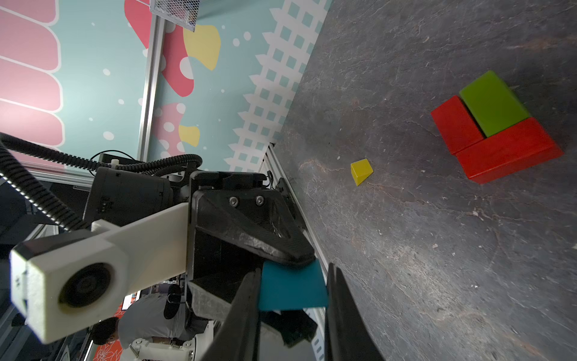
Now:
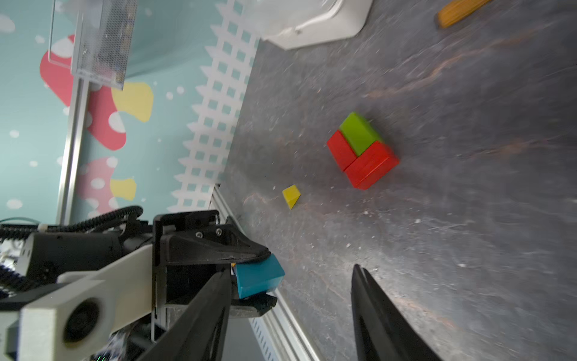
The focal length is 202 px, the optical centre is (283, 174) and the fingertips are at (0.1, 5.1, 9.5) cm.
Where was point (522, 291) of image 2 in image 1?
out of view
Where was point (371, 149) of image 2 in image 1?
[516, 130]
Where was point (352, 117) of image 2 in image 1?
[489, 78]
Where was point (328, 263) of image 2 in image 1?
[400, 258]
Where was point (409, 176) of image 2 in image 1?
[574, 178]
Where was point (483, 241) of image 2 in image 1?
out of view
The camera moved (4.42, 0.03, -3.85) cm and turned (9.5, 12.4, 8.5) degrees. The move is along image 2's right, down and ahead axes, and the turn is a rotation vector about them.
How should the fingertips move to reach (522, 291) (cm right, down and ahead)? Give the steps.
Match in image 1: out of view, so can't triangulate
Depth: about 17.0 cm
Right of the camera: about 20.1 cm
Down from the camera: about 9.2 cm
From the fingertips = (right, down, depth) - fingertips = (20.1, 9.2, 17.0) - (0.1, 5.1, 9.5) = (20.0, 4.1, 7.5) cm
Between the fingers? no
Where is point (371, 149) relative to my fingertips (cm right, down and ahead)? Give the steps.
Match in image 1: (516, 130)
Lens distortion: small
Corrected for the turn = (516, 130) rotated by (-9.5, -12.4, -8.5) degrees = (424, 145)
Parallax in x = 424 - 371 = 53 px
Pixels from centre = 424 - 283 = 141 px
Depth = (focal length * move right - pixels from centre * move ahead) / parallax = (202 * 4.42 - 141 * (-3.85)) / 53 = (892.84 - (-542.85)) / 53 = 1435.69 / 53 = 27.1 cm
Right of the camera: about 11.8 cm
Down from the camera: about -3.2 cm
From the fingertips = (right, down, depth) - fingertips = (11.8, -3.2, 27.1) - (0.1, 5.1, 9.5) = (11.7, -8.3, 17.6) cm
Between the fingers? no
